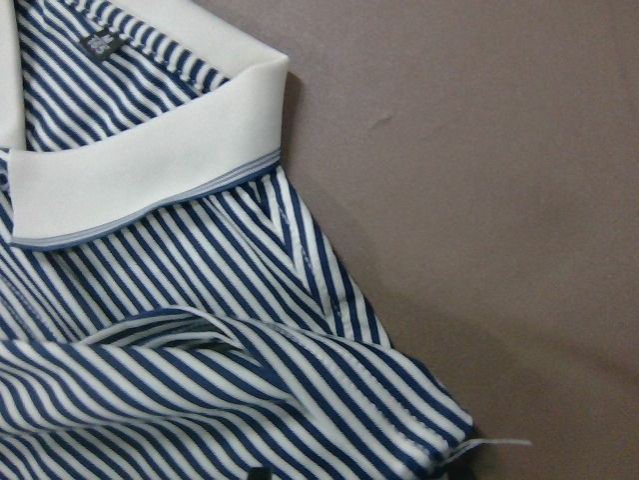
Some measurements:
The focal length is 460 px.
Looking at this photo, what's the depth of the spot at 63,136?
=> ~20.1 centimeters
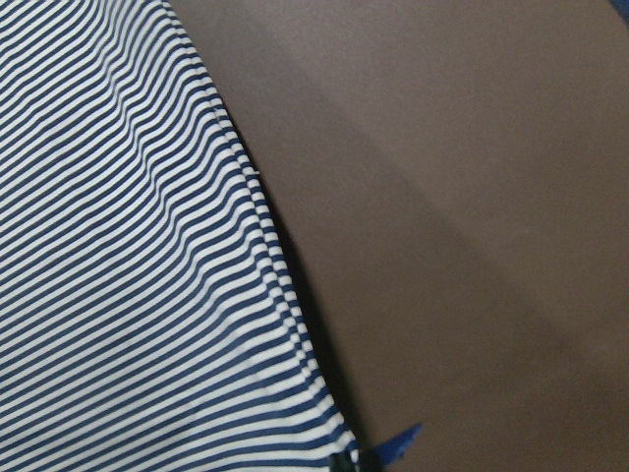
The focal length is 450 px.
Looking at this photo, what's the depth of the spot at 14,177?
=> ~25.5 centimeters
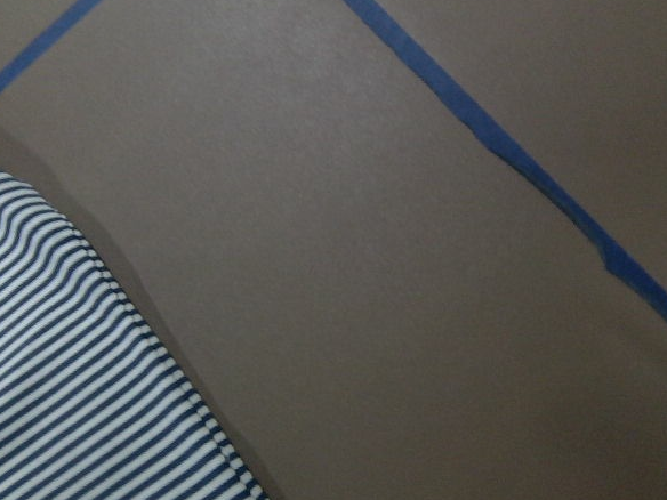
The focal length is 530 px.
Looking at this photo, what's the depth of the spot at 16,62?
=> ~26.4 centimeters
